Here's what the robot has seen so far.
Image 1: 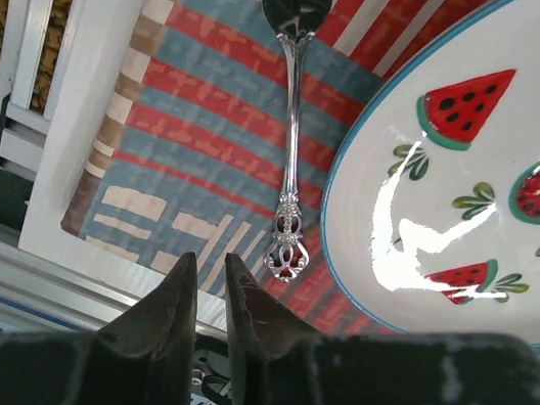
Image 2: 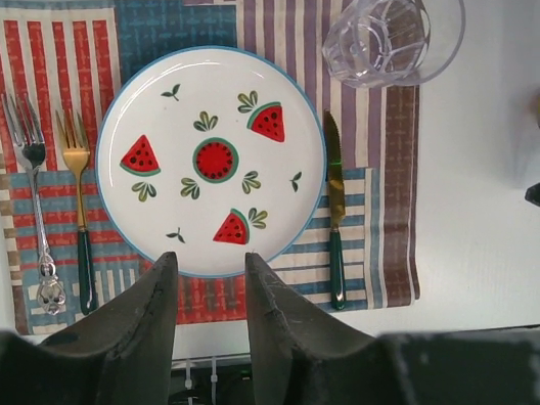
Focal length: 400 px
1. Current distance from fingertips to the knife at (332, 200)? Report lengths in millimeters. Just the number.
266
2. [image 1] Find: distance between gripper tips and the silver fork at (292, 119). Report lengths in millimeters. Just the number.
75
